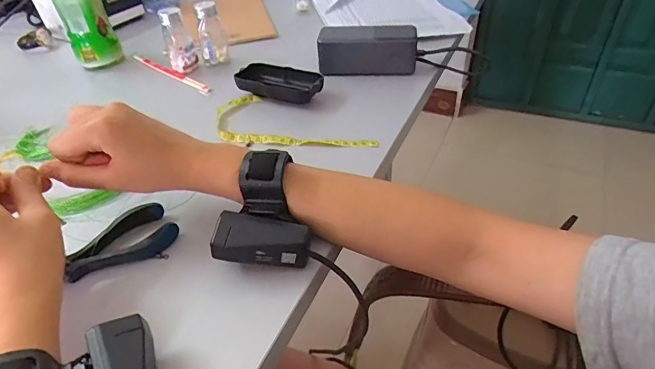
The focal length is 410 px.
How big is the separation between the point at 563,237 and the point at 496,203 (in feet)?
4.336

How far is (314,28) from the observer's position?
0.673 m

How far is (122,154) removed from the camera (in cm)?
30.1

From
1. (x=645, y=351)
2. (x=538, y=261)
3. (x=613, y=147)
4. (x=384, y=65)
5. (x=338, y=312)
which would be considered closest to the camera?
(x=645, y=351)

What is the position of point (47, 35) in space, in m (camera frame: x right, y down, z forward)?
(-0.456, -0.244, 0.674)

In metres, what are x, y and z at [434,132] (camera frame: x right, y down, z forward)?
(0.372, -0.179, 1.435)

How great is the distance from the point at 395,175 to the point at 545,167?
0.498m

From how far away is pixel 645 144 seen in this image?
1.170 meters

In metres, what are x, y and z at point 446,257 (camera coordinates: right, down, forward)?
(0.088, 0.053, 0.304)

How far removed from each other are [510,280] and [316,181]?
0.157m

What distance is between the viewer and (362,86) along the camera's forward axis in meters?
0.555

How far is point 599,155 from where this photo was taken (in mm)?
1238

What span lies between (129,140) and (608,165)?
1.364 meters

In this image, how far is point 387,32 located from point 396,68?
0.045m

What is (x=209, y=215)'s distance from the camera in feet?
1.175

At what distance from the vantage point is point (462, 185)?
4.992ft

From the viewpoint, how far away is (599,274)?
0.248 meters

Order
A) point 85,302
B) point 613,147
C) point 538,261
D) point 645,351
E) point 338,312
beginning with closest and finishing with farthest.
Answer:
point 645,351
point 538,261
point 85,302
point 338,312
point 613,147

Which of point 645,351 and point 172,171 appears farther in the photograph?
point 172,171

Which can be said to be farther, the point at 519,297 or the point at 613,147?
the point at 613,147

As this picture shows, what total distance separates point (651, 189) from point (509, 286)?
1.332 m

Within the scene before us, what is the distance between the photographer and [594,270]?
250mm

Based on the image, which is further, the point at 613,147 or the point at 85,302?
the point at 613,147
